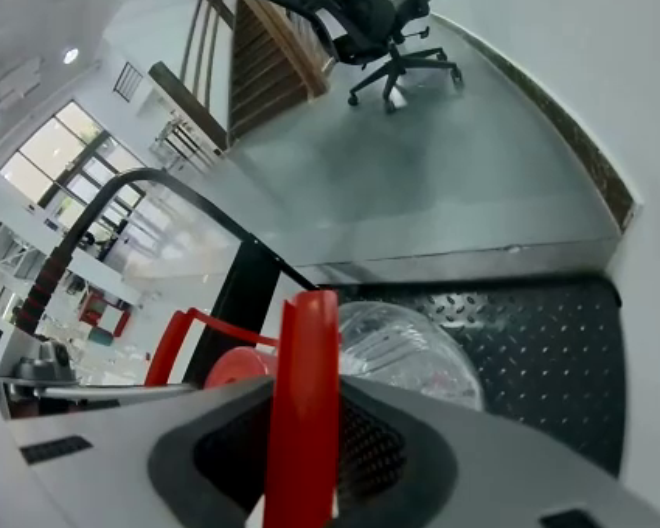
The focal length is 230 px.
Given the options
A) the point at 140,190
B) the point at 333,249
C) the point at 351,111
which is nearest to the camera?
the point at 333,249

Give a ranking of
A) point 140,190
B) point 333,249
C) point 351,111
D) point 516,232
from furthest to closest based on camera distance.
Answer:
point 140,190
point 351,111
point 333,249
point 516,232

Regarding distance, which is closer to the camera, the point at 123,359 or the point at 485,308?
the point at 485,308

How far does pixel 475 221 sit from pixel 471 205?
0.056 meters

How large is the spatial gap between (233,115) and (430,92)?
8.393ft

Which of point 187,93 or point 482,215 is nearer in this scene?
point 482,215

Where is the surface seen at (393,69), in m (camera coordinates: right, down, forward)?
(0.367, -1.042, 1.036)

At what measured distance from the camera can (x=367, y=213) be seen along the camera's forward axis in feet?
2.526

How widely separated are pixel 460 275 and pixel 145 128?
1038.6cm

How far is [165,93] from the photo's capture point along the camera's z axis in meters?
1.901

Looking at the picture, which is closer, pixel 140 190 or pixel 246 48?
pixel 246 48

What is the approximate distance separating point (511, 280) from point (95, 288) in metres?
3.536

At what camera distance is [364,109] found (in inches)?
48.82

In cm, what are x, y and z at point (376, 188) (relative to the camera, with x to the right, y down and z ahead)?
(16.9, -26.8, 81.5)

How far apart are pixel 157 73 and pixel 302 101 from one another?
5.528 ft

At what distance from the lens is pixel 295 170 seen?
4.046ft

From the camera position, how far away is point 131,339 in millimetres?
1835

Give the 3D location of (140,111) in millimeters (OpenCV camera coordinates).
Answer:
(-6633, -5518, 5865)

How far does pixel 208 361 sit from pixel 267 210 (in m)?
0.869

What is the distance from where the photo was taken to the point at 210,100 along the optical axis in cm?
235.0

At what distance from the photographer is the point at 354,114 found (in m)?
1.265

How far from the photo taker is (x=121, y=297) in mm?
2175

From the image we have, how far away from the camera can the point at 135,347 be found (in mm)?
1684
